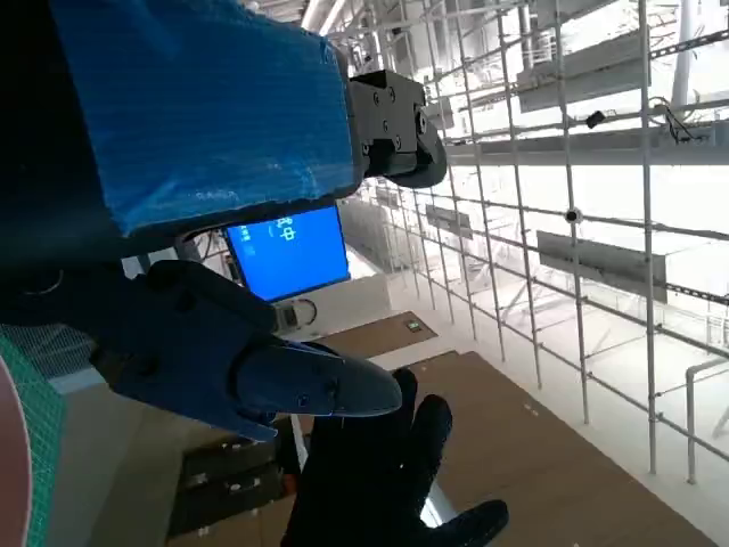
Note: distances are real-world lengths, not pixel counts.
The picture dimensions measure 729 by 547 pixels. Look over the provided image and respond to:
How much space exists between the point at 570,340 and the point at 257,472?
8.215 ft

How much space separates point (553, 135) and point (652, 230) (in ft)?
3.020

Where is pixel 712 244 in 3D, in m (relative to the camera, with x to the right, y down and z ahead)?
(1.901, -0.174, 2.407)

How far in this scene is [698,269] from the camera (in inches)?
98.91

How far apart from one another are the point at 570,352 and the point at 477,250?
142.2 cm

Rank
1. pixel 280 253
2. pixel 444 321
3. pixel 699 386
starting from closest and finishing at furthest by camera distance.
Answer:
pixel 280 253 → pixel 699 386 → pixel 444 321

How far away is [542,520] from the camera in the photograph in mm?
2259

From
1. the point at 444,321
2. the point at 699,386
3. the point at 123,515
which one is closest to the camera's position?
the point at 123,515

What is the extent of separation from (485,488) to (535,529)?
0.341 meters

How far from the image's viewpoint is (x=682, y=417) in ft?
8.807

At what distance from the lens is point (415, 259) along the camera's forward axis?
5.421 metres

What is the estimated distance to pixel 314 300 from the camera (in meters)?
4.635

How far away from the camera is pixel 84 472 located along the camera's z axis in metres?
1.777

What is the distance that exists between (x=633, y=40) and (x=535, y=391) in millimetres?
2370

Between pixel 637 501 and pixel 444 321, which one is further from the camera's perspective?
pixel 444 321

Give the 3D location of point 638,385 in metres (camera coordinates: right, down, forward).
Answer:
(1.832, 0.727, 2.948)

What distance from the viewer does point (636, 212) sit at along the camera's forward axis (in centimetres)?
271.7

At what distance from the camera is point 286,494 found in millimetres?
2730

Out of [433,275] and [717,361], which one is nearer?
[717,361]

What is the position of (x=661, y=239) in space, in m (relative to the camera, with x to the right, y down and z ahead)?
(1.791, -0.220, 2.660)

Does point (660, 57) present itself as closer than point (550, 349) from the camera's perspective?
Yes

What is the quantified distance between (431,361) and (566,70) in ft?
7.816

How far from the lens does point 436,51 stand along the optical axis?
412.7 cm
